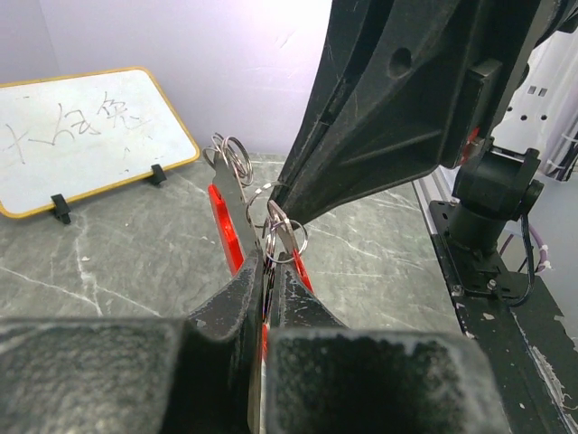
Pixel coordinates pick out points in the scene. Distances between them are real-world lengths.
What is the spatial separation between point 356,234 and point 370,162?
1.177 ft

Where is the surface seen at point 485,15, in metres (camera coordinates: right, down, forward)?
(0.065, -0.067, 0.114)

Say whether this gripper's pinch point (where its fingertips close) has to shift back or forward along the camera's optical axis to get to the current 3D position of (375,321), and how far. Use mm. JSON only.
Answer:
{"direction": "forward", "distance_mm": 236}

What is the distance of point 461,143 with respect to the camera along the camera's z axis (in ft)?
0.49

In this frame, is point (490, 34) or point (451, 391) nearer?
point (451, 391)

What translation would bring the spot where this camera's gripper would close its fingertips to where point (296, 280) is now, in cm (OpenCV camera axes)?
(0.1, 0.0, -4.1)

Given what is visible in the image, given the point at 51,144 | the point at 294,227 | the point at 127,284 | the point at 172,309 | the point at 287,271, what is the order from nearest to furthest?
the point at 287,271 → the point at 294,227 → the point at 172,309 → the point at 127,284 → the point at 51,144

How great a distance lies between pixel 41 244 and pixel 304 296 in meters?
0.48

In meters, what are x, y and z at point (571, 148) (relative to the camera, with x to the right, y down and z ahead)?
(0.532, -0.133, 0.657)

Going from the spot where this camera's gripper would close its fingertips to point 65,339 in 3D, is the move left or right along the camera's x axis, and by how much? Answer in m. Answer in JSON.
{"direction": "left", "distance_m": 0.023}

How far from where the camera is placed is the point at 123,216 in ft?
1.68

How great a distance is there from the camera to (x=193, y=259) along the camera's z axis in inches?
17.63

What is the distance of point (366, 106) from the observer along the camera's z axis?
0.414 feet

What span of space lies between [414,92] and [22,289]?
17.68 inches

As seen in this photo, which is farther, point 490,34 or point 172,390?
point 490,34

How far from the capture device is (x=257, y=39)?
25.27 inches

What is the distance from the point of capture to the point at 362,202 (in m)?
0.58

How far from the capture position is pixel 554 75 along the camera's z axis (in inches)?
14.70

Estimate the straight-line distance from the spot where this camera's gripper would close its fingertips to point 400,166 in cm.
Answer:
6.8

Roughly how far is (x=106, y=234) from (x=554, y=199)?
2.421 ft

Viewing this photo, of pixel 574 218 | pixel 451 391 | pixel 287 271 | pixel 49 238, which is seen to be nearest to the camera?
pixel 451 391

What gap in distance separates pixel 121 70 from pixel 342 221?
47.0cm

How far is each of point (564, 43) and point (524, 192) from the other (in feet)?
0.52

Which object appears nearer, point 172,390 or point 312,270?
point 172,390

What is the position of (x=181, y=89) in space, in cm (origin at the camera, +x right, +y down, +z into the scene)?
(-21.6, -26.0, 70.9)

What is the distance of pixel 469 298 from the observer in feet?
1.37

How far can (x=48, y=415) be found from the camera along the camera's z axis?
0.097ft
